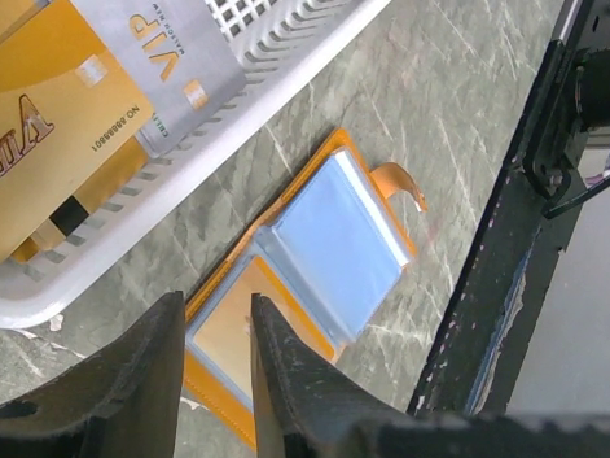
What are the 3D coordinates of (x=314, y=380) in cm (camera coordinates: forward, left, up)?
(8.8, -0.1, -2.4)

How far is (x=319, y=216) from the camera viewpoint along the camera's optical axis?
301 mm

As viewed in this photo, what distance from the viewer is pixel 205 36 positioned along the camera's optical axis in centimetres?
23.3

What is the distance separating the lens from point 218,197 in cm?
27.1

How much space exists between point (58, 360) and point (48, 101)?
0.346ft

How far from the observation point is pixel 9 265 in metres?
0.195

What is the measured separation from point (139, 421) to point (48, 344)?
0.159 m

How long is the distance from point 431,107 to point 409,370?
0.582ft

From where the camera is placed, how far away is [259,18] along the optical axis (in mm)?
272

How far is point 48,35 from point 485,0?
32.4 centimetres

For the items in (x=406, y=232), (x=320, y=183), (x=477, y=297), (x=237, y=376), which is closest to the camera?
(x=237, y=376)

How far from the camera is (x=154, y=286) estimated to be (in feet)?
0.823

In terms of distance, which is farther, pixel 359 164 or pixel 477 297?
pixel 477 297

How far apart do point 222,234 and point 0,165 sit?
0.376 ft

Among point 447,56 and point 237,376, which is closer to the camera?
point 237,376

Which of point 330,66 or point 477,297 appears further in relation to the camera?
point 477,297

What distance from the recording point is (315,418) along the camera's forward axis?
7.1 centimetres

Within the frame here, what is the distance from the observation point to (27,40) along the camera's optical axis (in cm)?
18.4

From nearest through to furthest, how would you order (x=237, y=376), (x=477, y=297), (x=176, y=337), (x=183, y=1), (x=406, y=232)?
(x=176, y=337), (x=183, y=1), (x=237, y=376), (x=406, y=232), (x=477, y=297)

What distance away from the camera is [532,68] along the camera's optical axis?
0.466 meters

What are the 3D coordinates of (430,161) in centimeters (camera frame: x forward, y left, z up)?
(38.5, -8.2, 4.5)

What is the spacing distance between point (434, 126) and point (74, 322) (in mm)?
265

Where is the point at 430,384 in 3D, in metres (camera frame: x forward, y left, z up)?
(0.409, -0.088, -0.111)
